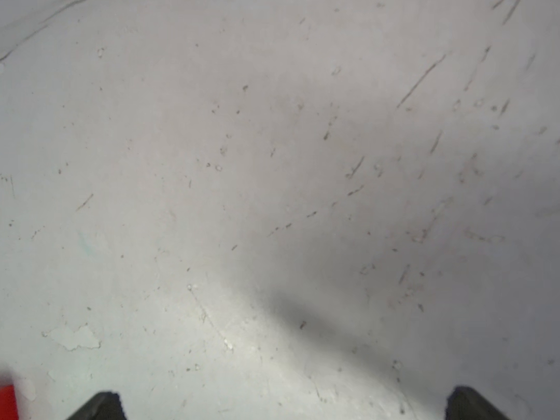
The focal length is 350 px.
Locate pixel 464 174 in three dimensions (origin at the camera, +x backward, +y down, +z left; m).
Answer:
(-0.111, -0.011, -0.058)

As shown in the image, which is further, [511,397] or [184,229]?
[184,229]

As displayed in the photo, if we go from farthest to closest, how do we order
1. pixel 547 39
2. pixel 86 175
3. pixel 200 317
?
pixel 86 175 → pixel 200 317 → pixel 547 39

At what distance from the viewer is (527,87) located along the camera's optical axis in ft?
0.343

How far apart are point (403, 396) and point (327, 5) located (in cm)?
13.0

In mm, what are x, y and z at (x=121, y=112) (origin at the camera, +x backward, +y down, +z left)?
(-162, -42, 73)

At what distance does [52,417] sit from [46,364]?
0.026 m

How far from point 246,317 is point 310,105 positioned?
0.081 m

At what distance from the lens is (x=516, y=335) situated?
0.348 feet

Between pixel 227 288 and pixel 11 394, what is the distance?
151 mm

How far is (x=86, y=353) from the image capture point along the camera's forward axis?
0.564ft

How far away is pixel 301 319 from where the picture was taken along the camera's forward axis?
0.431ft

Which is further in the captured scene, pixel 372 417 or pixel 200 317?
pixel 200 317

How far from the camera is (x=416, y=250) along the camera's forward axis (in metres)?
0.116

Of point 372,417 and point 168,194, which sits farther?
point 168,194

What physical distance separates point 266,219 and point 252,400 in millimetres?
68

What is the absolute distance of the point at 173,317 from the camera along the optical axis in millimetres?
152

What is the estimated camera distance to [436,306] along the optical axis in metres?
0.114

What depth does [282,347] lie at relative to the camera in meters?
0.134

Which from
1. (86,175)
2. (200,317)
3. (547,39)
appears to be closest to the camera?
(547,39)

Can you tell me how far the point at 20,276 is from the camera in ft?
0.622

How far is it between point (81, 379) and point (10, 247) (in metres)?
0.080

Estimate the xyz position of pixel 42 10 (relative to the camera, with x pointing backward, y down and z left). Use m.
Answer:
(-0.180, -0.096, 0.123)
